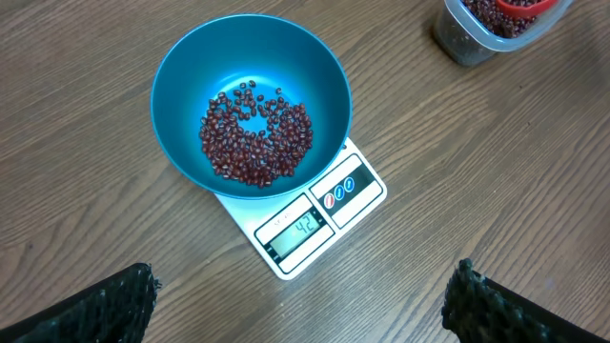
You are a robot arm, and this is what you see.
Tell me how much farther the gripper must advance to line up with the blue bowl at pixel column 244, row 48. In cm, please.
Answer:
25.7
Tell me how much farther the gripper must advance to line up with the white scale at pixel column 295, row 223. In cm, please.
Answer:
19.6
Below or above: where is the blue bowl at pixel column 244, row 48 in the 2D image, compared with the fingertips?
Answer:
above
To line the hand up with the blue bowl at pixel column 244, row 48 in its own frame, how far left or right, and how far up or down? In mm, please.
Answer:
left: 61 / up: 48
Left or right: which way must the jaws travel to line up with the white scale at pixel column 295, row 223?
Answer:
left
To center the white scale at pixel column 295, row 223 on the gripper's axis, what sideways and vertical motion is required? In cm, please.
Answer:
left: 1.1 / down: 11.7
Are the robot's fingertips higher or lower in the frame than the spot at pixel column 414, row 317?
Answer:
higher
